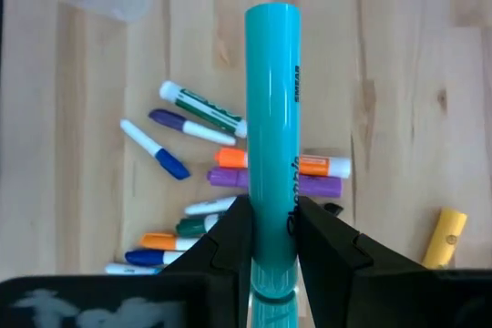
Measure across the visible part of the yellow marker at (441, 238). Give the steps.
True size: about 2.1 cm
Edges: (431, 235), (456, 244)
Apparent size = sqrt((456 - 431)^2 + (244 - 235)^2) = 27 px
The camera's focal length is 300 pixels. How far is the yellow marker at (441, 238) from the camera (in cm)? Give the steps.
Distance from the camera = focal length * true size / apparent size = 300 * 2.1 / 27 = 23.3 cm
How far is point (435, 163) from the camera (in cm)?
26.7
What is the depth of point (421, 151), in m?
0.269
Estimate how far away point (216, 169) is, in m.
0.272
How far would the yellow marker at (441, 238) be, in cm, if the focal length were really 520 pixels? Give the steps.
Distance from the camera = focal length * true size / apparent size = 520 * 2.1 / 27 = 40.4 cm
